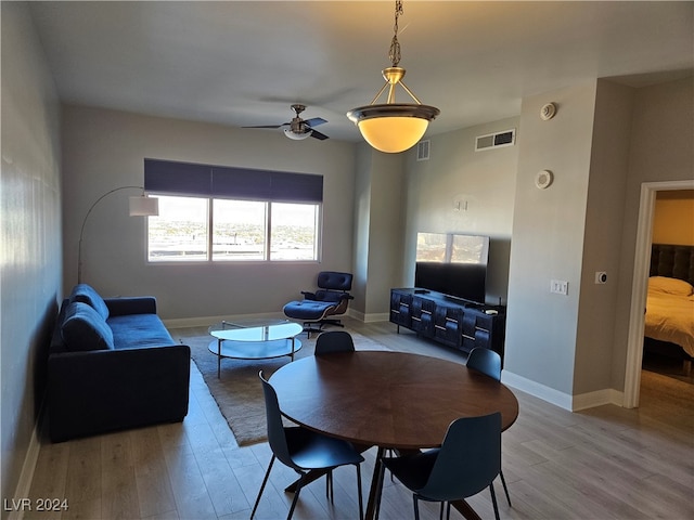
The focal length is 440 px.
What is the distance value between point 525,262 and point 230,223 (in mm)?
4175

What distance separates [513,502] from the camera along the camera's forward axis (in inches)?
98.9

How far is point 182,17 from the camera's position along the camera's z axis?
9.18ft

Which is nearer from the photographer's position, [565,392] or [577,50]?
[577,50]

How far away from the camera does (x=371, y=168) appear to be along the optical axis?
6793 millimetres

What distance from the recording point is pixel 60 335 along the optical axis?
3.29m

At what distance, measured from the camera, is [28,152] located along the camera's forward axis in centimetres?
281

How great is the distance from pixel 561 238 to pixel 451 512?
2.53 m

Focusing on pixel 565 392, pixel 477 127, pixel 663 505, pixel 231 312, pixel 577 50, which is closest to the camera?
pixel 663 505

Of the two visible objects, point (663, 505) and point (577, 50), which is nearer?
point (663, 505)

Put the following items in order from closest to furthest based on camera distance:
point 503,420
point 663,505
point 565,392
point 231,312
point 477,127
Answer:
point 503,420 < point 663,505 < point 565,392 < point 477,127 < point 231,312

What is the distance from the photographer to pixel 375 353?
298 cm

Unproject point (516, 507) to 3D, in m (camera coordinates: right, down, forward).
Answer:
(0.95, 1.38, 2.46)

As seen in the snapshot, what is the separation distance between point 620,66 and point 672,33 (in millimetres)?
596

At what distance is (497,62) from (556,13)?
82 centimetres

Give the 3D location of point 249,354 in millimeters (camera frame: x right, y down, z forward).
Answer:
(-957, 936, 4352)

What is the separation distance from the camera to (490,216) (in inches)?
213

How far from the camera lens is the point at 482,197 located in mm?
5539

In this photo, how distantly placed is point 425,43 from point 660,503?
3.21 m

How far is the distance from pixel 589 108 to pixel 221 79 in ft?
10.5

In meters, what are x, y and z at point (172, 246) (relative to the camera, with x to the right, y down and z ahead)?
(-2.44, -0.19, 6.18)

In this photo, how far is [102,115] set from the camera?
5555mm

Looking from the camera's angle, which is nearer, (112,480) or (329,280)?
(112,480)
